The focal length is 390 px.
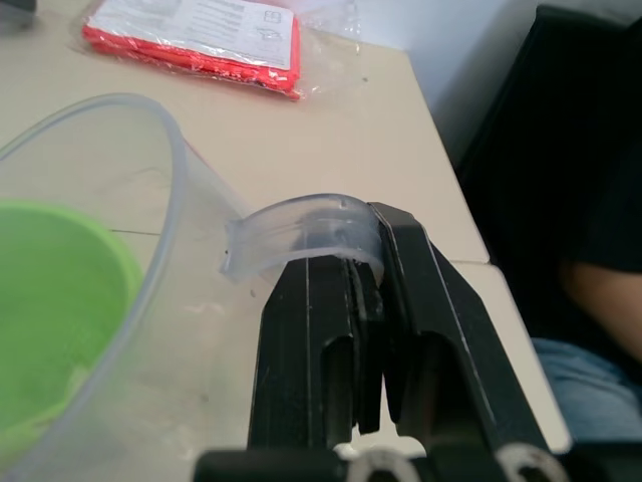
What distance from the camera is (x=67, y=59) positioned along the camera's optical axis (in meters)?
0.352

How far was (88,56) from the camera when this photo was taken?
36.3 centimetres

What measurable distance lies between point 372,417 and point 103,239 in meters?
0.130

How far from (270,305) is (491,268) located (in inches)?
13.18

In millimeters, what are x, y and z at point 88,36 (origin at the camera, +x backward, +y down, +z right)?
(-370, -192, -222)

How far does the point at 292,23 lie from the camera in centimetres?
46.9

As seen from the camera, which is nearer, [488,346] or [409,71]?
[488,346]

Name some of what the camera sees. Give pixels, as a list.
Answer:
- green bucket [50, 311]

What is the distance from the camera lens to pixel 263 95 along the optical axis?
0.403 meters

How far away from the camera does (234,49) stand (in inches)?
15.91

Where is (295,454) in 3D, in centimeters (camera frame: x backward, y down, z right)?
(-5.5, 3.0, -0.4)

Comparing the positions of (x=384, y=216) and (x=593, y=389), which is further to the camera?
(x=593, y=389)

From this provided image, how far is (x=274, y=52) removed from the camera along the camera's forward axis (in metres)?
0.419

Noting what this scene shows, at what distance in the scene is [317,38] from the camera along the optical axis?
51.0 centimetres

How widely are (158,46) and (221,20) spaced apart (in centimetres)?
8.5

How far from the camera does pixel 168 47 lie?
382mm

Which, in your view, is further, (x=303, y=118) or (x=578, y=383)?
(x=578, y=383)

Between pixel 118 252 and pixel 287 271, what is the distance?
0.108 metres
